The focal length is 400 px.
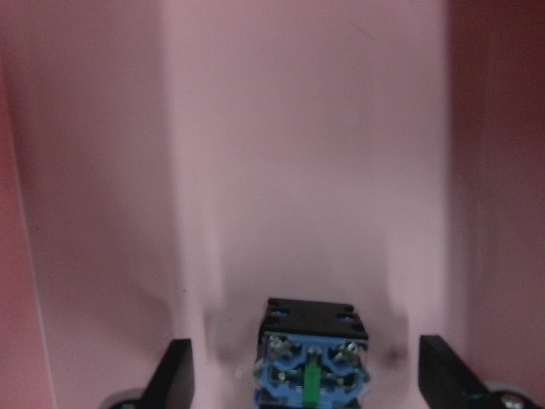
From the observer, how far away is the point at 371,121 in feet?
0.455

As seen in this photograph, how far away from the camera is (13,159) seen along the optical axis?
143 millimetres

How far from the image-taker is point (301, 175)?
0.466 feet

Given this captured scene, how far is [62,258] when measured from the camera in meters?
0.149

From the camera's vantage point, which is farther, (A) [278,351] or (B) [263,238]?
(B) [263,238]

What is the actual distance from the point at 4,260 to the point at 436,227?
0.512 ft

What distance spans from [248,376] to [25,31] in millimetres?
150

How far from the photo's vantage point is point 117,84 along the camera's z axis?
0.456ft

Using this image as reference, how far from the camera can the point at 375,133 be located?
0.139 m

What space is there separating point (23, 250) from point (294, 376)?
10.9 cm

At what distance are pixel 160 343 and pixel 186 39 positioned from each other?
0.371ft

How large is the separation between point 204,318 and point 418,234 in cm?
8.6

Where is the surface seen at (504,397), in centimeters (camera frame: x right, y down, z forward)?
(6.2, 5.1, 10.5)

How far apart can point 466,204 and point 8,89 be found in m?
0.169

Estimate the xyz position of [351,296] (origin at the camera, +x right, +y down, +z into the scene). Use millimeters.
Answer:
(29, 34, 149)

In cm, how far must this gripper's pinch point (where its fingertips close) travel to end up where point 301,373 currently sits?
3.7

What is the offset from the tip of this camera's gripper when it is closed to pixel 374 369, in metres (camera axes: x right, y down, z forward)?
(0.027, 0.006, -0.007)

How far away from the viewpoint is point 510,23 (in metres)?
0.133

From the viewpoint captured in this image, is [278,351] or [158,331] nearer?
[278,351]

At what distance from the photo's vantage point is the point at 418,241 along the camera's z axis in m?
0.145

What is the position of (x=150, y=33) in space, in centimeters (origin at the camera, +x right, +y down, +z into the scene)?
(-4.3, -5.9, 13.6)

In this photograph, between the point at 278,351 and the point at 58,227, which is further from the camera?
the point at 58,227

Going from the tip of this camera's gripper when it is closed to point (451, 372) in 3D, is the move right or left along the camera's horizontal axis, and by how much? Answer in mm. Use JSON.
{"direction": "right", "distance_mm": 44}

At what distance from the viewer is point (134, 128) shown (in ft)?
0.463
